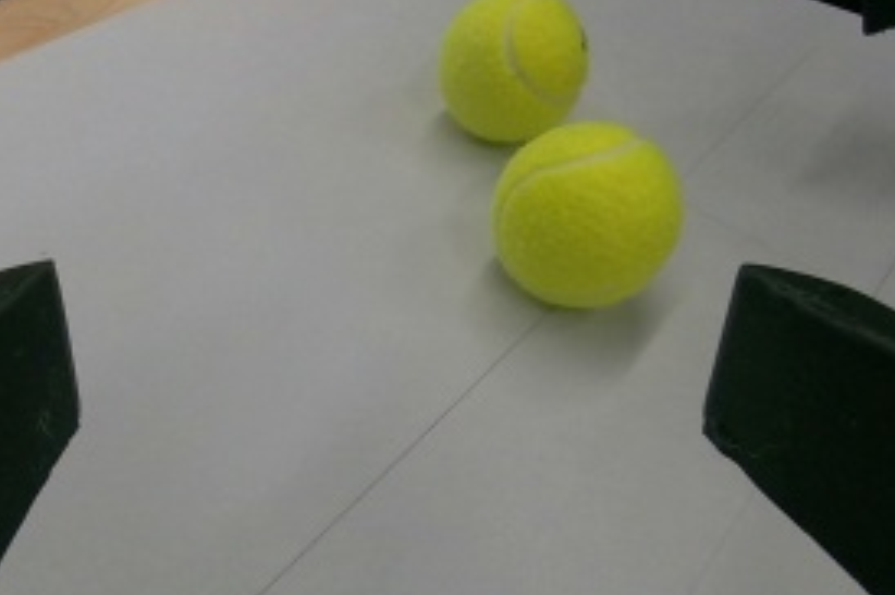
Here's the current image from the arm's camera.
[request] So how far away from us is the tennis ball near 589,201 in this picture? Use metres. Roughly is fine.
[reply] 0.23 m.
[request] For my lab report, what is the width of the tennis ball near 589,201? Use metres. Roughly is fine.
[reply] 0.06 m.
